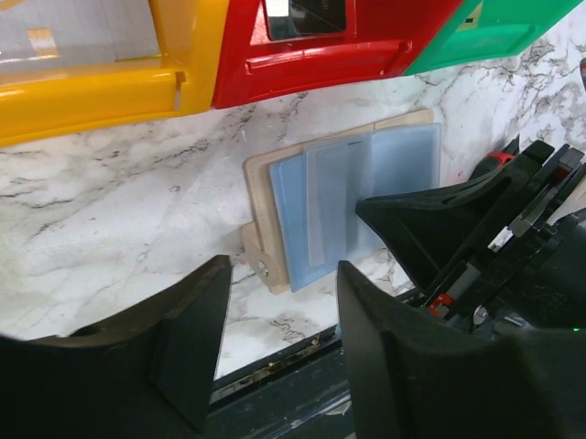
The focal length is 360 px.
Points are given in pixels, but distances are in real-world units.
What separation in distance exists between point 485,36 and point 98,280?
0.275 meters

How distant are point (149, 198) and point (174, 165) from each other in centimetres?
2.3

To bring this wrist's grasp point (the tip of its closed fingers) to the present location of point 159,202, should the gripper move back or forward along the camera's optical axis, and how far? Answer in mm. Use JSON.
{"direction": "forward", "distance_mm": 53}

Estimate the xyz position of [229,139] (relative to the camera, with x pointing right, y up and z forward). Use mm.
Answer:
(-39, 49, 210)

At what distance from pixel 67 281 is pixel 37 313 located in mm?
22

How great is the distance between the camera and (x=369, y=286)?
11.0cm

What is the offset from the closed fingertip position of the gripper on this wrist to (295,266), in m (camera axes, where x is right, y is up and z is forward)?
(0.006, -0.012, 0.106)

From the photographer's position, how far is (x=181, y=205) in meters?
0.209

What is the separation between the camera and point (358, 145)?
0.819 ft

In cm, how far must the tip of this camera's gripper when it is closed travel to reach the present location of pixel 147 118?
8.7

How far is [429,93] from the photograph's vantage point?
278 millimetres

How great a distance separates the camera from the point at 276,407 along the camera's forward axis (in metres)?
0.313

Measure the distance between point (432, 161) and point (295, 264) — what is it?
0.456 ft

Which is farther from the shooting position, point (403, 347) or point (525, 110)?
point (525, 110)

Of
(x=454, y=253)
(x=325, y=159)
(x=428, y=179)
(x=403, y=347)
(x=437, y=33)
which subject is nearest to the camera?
(x=403, y=347)

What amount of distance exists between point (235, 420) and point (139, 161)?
0.731 feet

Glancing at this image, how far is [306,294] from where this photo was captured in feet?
0.930

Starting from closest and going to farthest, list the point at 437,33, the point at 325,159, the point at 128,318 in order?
the point at 128,318 < the point at 437,33 < the point at 325,159

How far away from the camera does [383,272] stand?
12.66 inches

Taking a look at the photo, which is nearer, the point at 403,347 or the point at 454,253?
the point at 403,347

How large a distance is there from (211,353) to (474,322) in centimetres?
15.7

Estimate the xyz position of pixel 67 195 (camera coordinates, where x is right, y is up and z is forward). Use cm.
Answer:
(-11.4, 1.4, 17.7)

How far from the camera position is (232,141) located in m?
0.211

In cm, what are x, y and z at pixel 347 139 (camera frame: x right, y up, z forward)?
(3.6, 5.8, 24.8)

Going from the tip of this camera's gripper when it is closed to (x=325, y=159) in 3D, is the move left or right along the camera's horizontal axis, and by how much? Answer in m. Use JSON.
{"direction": "right", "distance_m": 0.026}

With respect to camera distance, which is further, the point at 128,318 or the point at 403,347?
the point at 128,318

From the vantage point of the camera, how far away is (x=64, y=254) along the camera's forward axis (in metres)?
0.186
